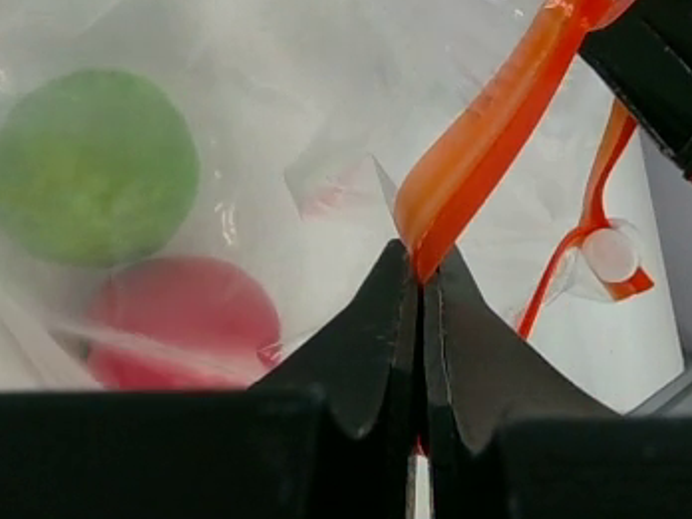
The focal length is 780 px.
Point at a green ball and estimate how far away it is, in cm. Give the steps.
Pixel: (94, 158)
Edges: (91, 70), (91, 265)
Span in pixels = 265 - 70 = 195 px
Real span ≈ 8.4 cm
Distance = focal length · real span / span in pixels = 780 · 8.4 / 195 = 33.6 cm
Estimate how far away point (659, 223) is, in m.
0.73
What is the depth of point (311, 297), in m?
0.40
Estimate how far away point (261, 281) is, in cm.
38.3
